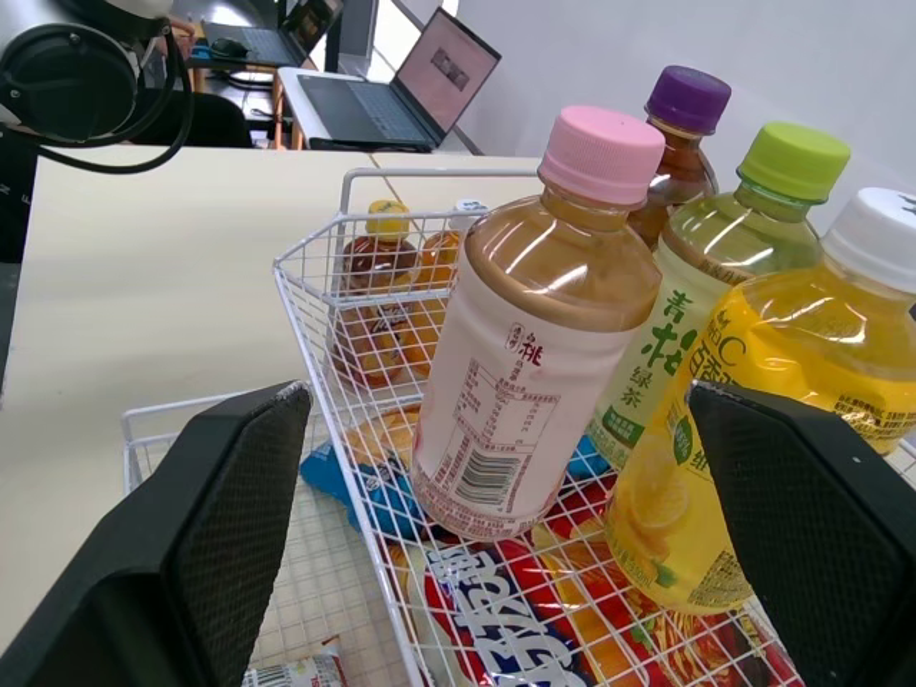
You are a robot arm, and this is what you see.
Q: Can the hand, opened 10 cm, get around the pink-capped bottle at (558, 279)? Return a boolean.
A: True
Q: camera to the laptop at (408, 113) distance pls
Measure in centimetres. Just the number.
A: 117.0
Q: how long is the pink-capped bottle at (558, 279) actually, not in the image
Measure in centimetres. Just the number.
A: 15.7
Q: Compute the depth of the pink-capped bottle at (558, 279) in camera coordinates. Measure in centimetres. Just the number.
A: 16.2
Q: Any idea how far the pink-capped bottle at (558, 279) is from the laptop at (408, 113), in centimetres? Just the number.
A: 112.3
